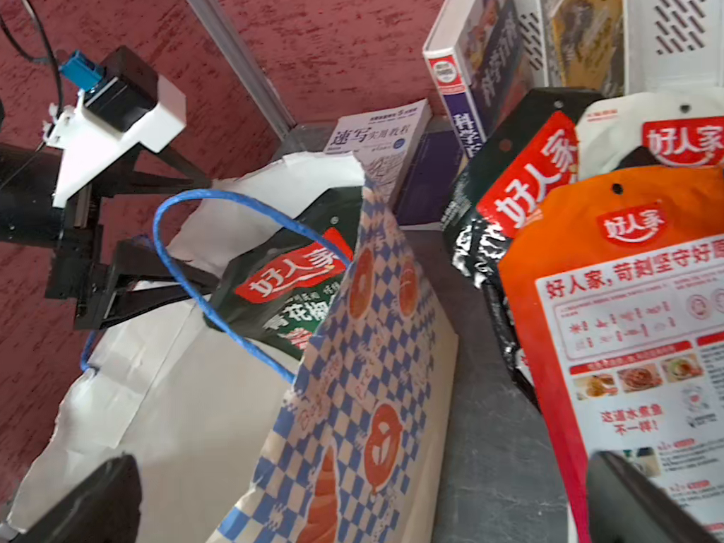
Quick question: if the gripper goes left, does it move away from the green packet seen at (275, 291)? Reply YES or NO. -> NO
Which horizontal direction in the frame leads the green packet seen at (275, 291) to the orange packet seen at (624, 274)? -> right
